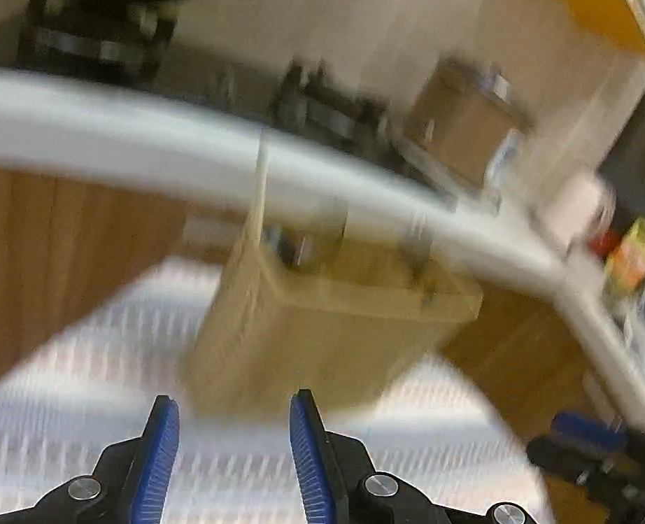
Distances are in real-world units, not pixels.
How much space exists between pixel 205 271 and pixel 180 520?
261 mm

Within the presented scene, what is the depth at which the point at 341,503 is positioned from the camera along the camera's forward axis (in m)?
0.073

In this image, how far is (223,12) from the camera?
801mm

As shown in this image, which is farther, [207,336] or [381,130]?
[381,130]

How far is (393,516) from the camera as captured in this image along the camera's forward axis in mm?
68

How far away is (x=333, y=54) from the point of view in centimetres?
96.6

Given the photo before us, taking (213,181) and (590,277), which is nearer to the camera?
(213,181)

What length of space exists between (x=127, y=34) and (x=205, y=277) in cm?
38.3

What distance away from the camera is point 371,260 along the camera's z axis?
0.341 metres

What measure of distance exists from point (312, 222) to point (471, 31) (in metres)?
1.072

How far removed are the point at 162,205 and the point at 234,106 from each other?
18.5cm

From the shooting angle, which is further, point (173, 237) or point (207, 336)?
point (173, 237)

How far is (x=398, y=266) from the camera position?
34.3 cm

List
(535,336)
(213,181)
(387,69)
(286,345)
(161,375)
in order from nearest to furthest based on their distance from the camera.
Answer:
(286,345) < (161,375) < (213,181) < (535,336) < (387,69)

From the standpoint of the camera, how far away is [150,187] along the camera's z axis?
37.7cm

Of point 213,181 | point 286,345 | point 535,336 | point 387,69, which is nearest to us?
point 286,345

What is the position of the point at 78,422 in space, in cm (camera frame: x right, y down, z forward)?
(-16.0, 10.6, 23.8)

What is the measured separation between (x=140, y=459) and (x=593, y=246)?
1.579 m

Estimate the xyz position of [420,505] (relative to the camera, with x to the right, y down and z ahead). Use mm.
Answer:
(21, 45, 71)

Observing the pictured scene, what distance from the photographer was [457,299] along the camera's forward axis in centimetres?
33.4

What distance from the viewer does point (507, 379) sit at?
959 millimetres

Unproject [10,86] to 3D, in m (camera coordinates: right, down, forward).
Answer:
(-0.276, -0.174, 0.296)

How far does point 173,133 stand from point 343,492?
36.4 centimetres
